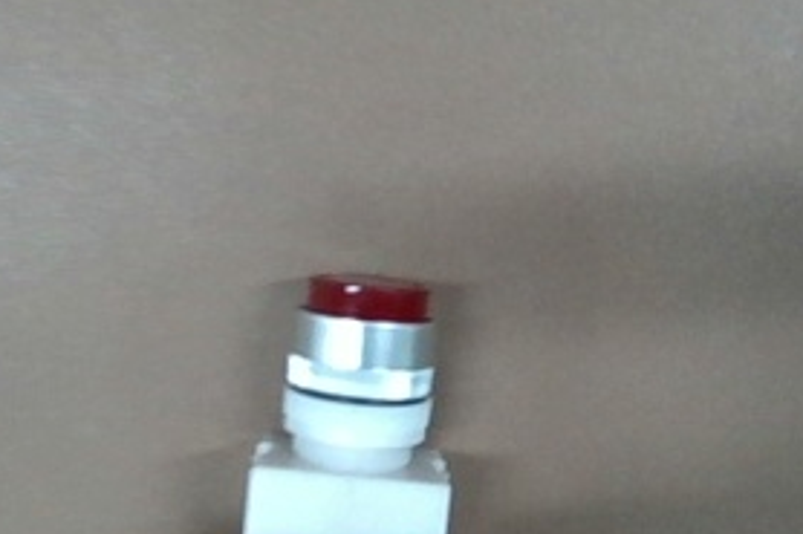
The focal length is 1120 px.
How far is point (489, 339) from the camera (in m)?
0.23
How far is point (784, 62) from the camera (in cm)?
22.4
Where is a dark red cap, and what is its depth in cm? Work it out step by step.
Location: (345, 292)
Edges: (307, 298), (428, 298)
Size in the image = 428 - 307 = 121 px
Physical size: about 2.3 cm
Depth = focal length * physical size / size in the image = 1120 * 2.3 / 121 = 21.3 cm
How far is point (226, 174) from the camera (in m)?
0.23
